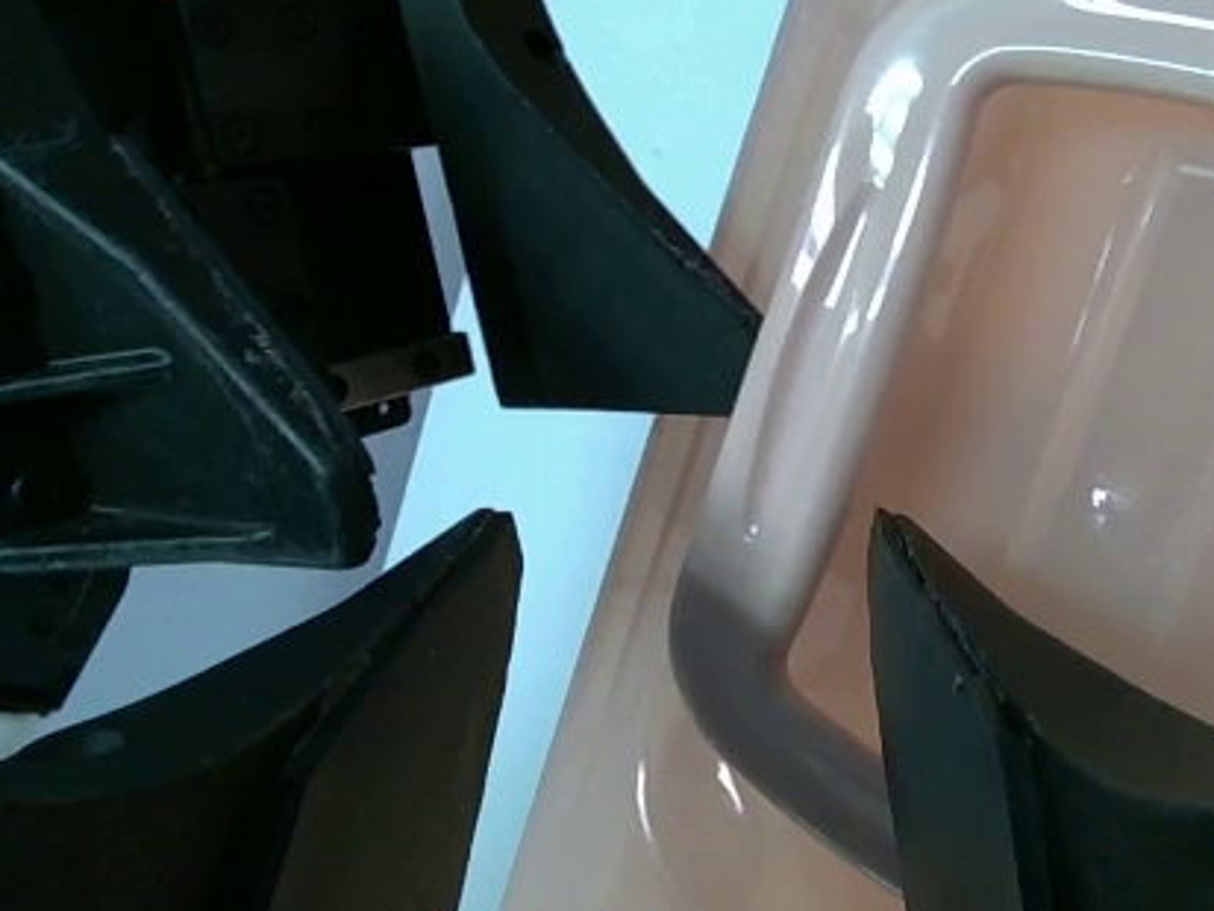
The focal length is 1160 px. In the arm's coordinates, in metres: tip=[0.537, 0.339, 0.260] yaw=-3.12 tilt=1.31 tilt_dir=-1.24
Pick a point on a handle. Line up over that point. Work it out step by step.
Handle: pixel (815, 421)
Spot straight below the gripper: (692, 536)
Gap right in the picture ≈ 0.016 m
Gap up in the picture ≈ 0.013 m
Picture right, in the arm's axes = (cos(yaw), sin(yaw)) = (cos(-3.12), sin(-3.12)) = (-1.000, -0.022)
Picture up, in the arm's axes = (-sin(yaw), cos(yaw)) = (0.022, -1.000)
Move = gap right × picture right + gap up × picture up = 0.016 × (-1.000, -0.022) + 0.013 × (0.022, -1.000) = (-0.016, -0.013) m
Goal = tip + move = (0.537, 0.339) + (-0.016, -0.013) = (0.521, 0.326) m
Distance to move = √((-0.016)² + (-0.013)²) = 0.021 m
Already lined up (within 0.02 m)? 0.021 ≥ 0.02, so no
